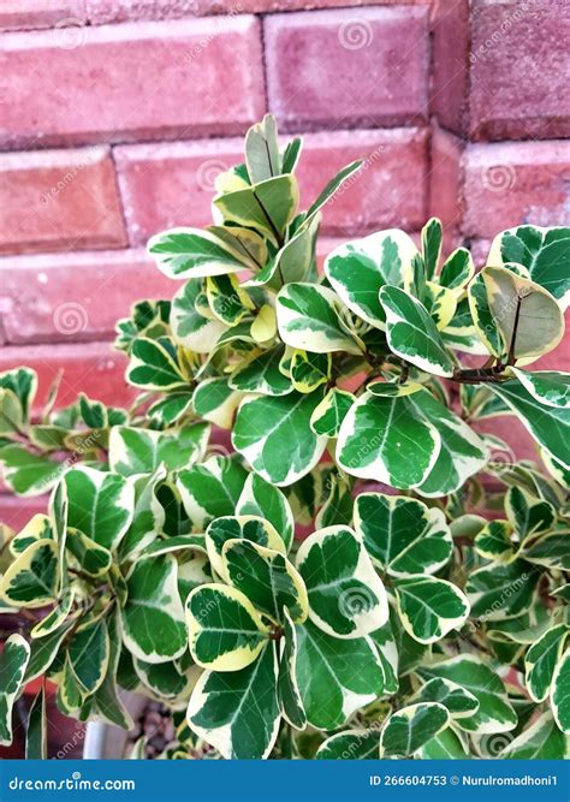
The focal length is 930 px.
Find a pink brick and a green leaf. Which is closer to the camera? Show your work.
Pink brick: pixel (351, 211), depth: about 60.9 cm
Green leaf: pixel (290, 677), depth: about 40.3 cm
Depths: 40.3 < 60.9
Answer: green leaf
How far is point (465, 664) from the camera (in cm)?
46.9
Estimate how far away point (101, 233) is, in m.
0.614
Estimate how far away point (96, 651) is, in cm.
44.4
